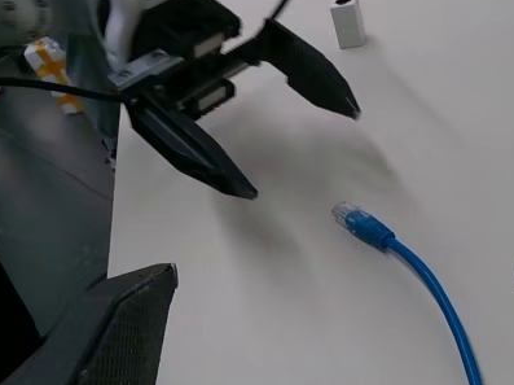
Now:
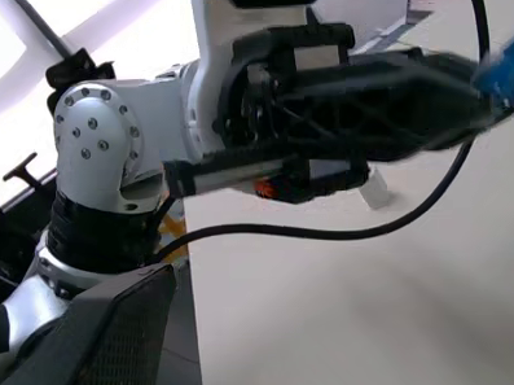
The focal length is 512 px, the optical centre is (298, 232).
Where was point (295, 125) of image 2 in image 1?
moved
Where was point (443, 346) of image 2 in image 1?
[379, 204]
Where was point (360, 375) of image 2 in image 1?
[284, 217]
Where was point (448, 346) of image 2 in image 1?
[384, 205]
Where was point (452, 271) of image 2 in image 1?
[407, 131]
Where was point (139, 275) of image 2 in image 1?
on the gripper
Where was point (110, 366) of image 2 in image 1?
on the gripper
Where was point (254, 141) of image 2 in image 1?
moved
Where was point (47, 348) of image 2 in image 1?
on the gripper
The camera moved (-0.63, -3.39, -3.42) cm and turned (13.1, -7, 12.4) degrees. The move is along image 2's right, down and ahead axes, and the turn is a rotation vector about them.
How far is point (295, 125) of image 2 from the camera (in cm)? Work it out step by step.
Same point in image 1: it moved, so can't triangulate
Depth: about 16.1 cm
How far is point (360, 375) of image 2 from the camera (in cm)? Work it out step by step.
Same point in image 1: (284, 217)
Lens distortion: small
Corrected for the turn = (284, 217) rotated by (-13.1, 7, -12.4) degrees = (357, 331)
Disparity in y = 331 - 375 = -44 px
Pixels from centre = 331 - 232 = 99 px
Depth = (focal length * move down - pixels from centre * move ahead) / disparity = (512 * (-3.39) - 99 * (-3.42)) / (-44) = (-1735.68 - (-338.58)) / (-44) = -1397.1 / (-44) = 31.8 cm
